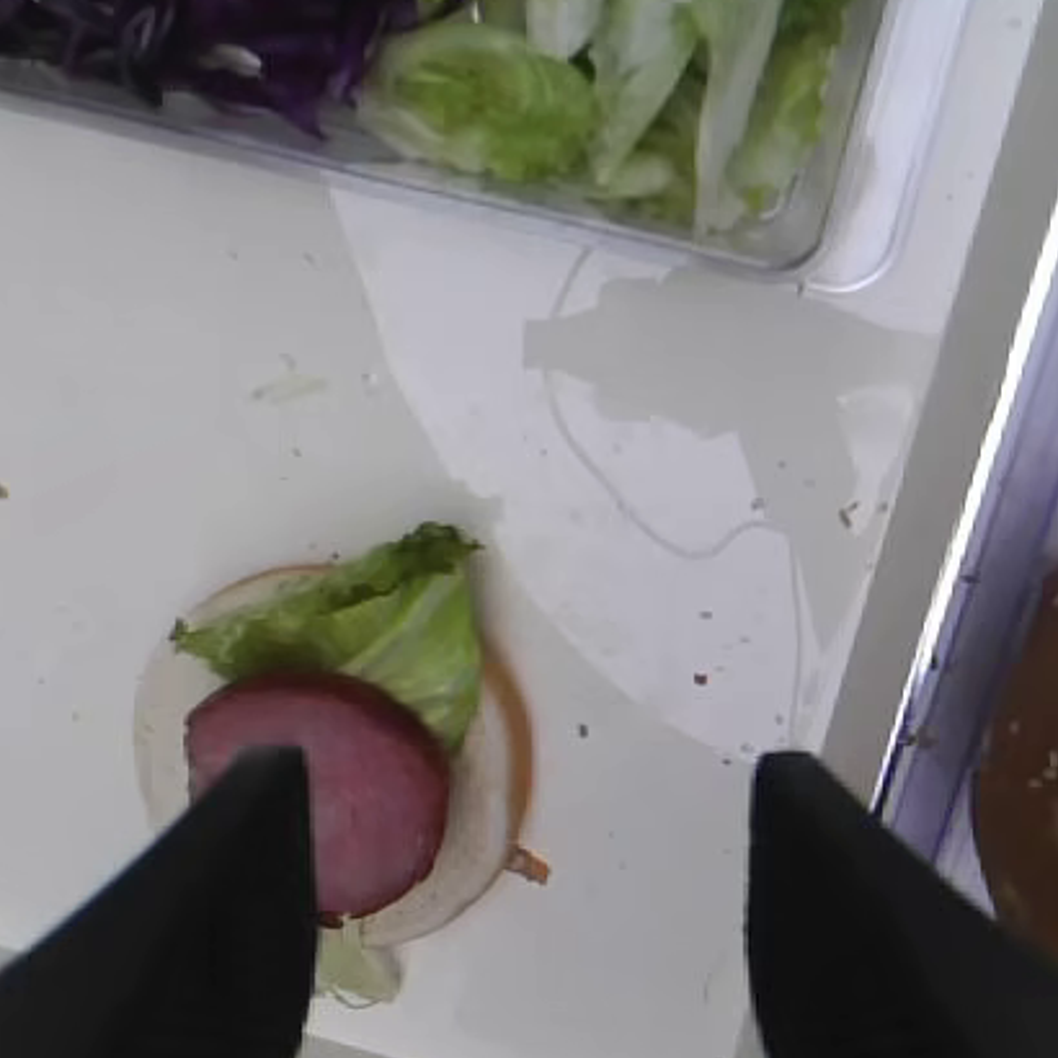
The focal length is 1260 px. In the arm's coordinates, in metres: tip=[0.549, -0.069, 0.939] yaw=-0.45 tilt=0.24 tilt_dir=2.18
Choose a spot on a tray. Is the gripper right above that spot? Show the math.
Tray: pixel (907, 11)
Where the gripper would land: (680, 464)
Offset right in the image ≈ 0.040 m
Offset up in the image ≈ 0.090 m
Image right, in the arm's axes = (cos(yaw), sin(yaw)) = (cos(-0.45), sin(-0.45)) = (0.900, -0.435)
Image up, in the arm's axes = (-sin(yaw), cos(yaw)) = (0.435, 0.900)
Move = offset right * image right + offset up * image up = 0.040 * (0.900, -0.435) + 0.090 * (0.435, 0.900) = (0.075, 0.064) m
New position = tip + move = (0.549, -0.069) + (0.075, 0.064) = (0.624, -0.005) m
Length of the move = sqrt(0.075^2 + 0.064^2) = 0.099 m
Lined up (within 0.02 m)? 0.099 >= 0.02, so no
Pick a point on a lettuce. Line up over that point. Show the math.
Lettuce: pixel (385, 618)
Where the gripper would land: (680, 464)
Offset right in the image ≈ -0.057 m
Offset up in the image ≈ -0.029 m
Image right, in the arm's axes = (cos(yaw), sin(yaw)) = (cos(-0.45), sin(-0.45)) = (0.900, -0.435)
Image up, in the arm's axes = (-sin(yaw), cos(yaw)) = (0.435, 0.900)
Move = offset right * image right + offset up * image up = -0.057 * (0.900, -0.435) + (-0.029) * (0.435, 0.900) = (-0.064, -0.001) m
New position = tip + move = (0.549, -0.069) + (-0.064, -0.001) = (0.485, -0.070) m
Length of the move = sqrt((-0.064)^2 + (-0.001)^2) = 0.064 m
Lined up already (within 0.02 m)? 0.064 >= 0.02, so no
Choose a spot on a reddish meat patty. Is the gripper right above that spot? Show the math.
Reddish meat patty: pixel (380, 785)
Where the gripper would land: (680, 464)
Offset right in the image ≈ -0.058 m
Offset up in the image ≈ -0.066 m
Image right, in the arm's axes = (cos(yaw), sin(yaw)) = (cos(-0.45), sin(-0.45)) = (0.900, -0.435)
Image up, in the arm's axes = (-sin(yaw), cos(yaw)) = (0.435, 0.900)
Move = offset right * image right + offset up * image up = -0.058 * (0.900, -0.435) + (-0.066) * (0.435, 0.900) = (-0.081, -0.034) m
New position = tip + move = (0.549, -0.069) + (-0.081, -0.034) = (0.468, -0.103) m
Length of the move = sqrt((-0.081)^2 + (-0.034)^2) = 0.088 m
Lined up (within 0.02 m)? 0.088 >= 0.02, so no
